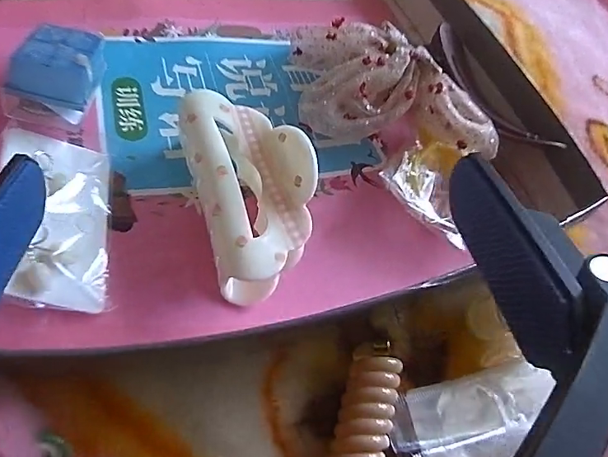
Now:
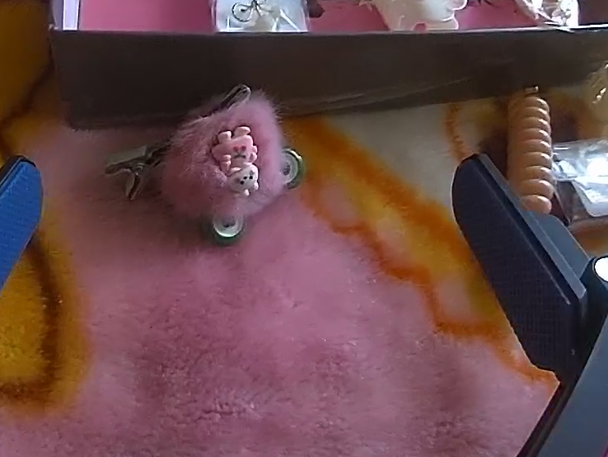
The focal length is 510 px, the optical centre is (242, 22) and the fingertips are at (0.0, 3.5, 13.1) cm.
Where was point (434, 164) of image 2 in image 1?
[239, 435]
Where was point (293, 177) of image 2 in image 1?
out of view
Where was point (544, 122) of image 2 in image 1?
[389, 390]
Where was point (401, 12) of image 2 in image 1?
[219, 253]
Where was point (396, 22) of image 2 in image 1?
[216, 260]
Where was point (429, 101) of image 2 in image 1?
[250, 347]
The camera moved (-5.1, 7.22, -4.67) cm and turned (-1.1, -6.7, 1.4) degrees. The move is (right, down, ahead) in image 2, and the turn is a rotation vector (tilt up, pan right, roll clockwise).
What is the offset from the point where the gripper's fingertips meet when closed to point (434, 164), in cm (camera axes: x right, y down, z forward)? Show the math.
Same point in image 1: (239, 435)
Lens distortion: too large to triangulate
Estimated depth ≈ 16.3 cm
Right of the camera ≈ 6.6 cm
Down from the camera ≈ 4.9 cm
Offset = (right, down, depth) - fingertips = (6.6, 4.9, 16.3) - (0.0, 3.5, 13.1) = (6.6, 1.4, 3.2) cm
If I closed now, would that point be between the fingertips? no
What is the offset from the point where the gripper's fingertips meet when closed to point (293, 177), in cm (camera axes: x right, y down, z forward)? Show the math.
Same point in image 1: out of view, so can't triangulate
Estimated depth ≈ 14.8 cm
Right of the camera ≈ 1.5 cm
Down from the camera ≈ 4.7 cm
Offset = (right, down, depth) - fingertips = (1.5, 4.7, 14.8) - (0.0, 3.5, 13.1) = (1.5, 1.2, 1.7) cm
If I closed now, would that point be between the fingertips? maybe
